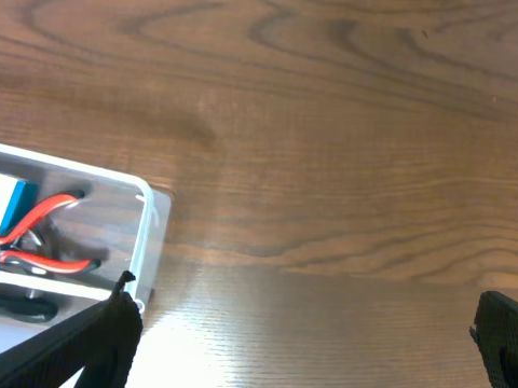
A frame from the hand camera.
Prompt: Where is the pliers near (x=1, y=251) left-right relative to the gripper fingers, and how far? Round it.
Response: 29 centimetres to the left

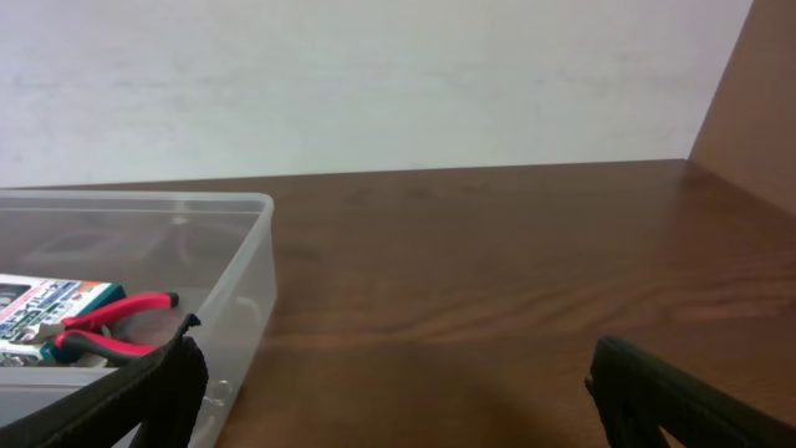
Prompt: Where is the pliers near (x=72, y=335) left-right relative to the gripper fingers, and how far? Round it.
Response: 24 centimetres to the left

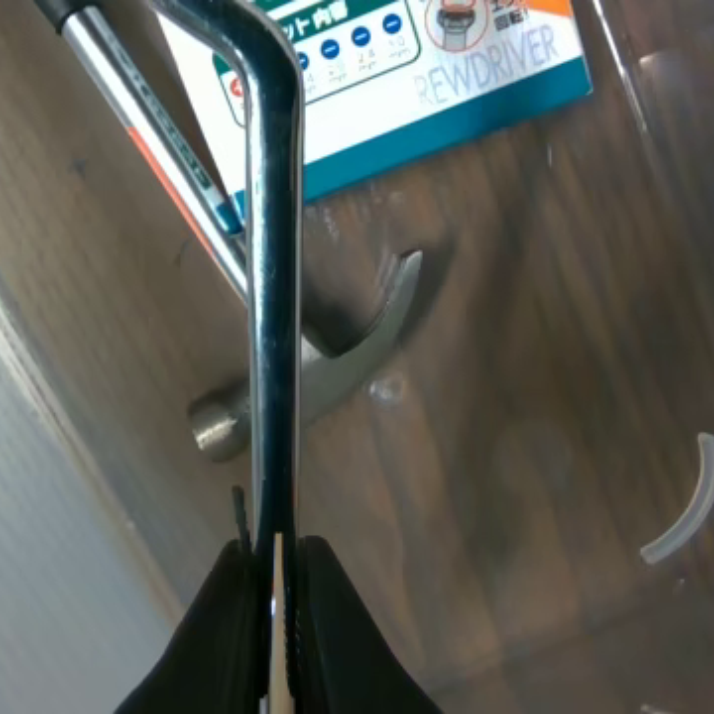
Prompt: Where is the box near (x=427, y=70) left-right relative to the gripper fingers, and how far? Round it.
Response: 3 centimetres to the right

